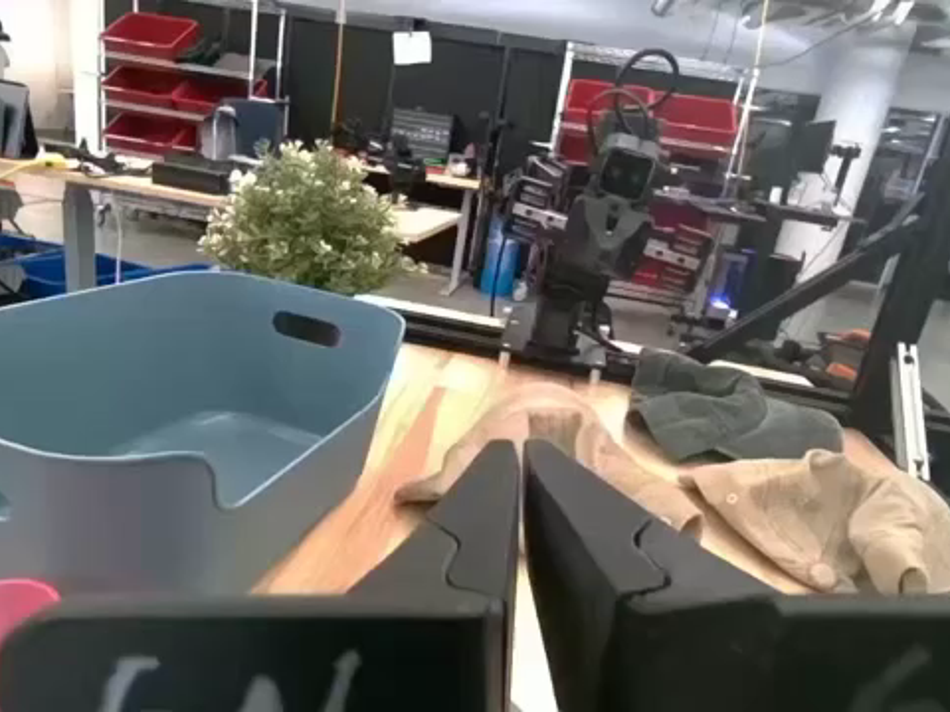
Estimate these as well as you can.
Operator: What lateral offset do the fingertips have to make up to be aligned with the bin at pixel (x=151, y=436) in m? Number only. Count right as positive.
Robot: -0.236
Operator: In the direction the fingers point, how far is the bin at pixel (x=151, y=436) ahead of the jaws in m? Number only.
Robot: 0.317
Operator: Robot, is the tan hat at pixel (x=855, y=527) under 0.7m from your finger tips? Return a boolean.
Robot: true
